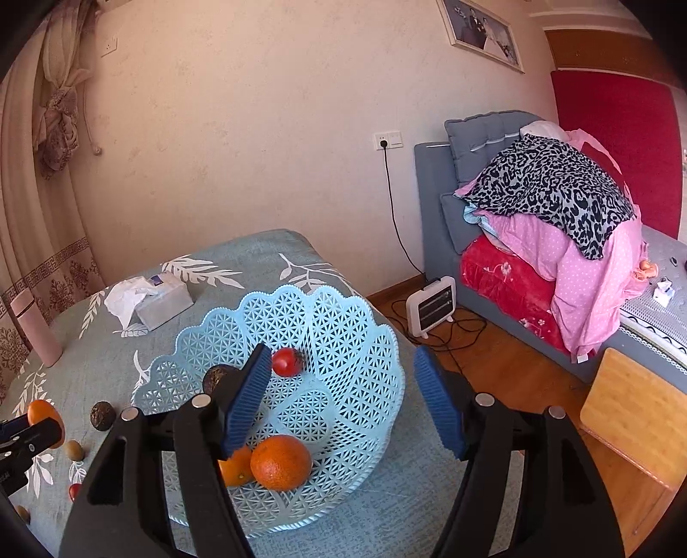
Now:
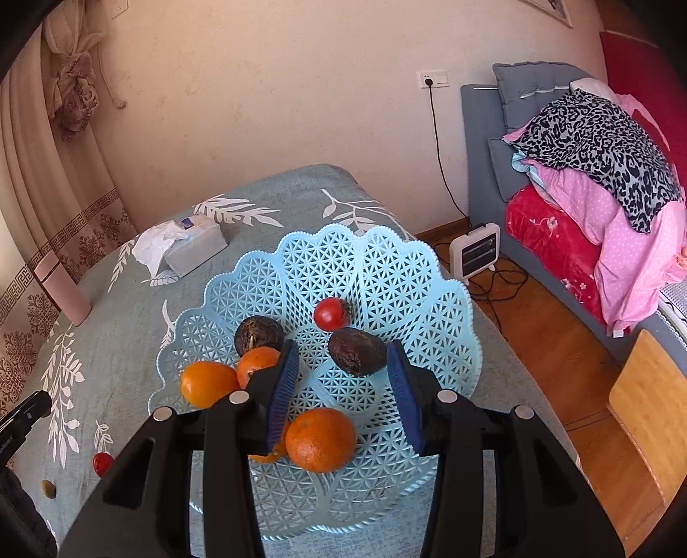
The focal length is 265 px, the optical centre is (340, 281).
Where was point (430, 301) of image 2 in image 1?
[367, 345]
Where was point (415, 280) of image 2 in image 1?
[355, 329]
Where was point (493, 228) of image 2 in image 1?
[448, 280]
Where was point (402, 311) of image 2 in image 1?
[346, 356]
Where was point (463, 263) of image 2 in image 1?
[420, 318]
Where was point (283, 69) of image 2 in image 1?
[248, 131]
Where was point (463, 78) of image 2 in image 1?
[416, 137]
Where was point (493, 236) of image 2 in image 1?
[448, 289]
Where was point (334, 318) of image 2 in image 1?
[289, 365]
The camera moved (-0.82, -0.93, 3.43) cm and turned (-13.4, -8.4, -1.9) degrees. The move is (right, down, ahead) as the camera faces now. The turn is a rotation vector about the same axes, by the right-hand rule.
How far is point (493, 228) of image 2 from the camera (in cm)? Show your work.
Same point in image 1: (448, 280)
Lens distortion: too large to triangulate
Estimated depth ≈ 110.4 cm
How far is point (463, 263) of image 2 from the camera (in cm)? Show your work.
Same point in image 1: (420, 318)
Lens distortion: too large to triangulate
Estimated depth ≈ 113.7 cm
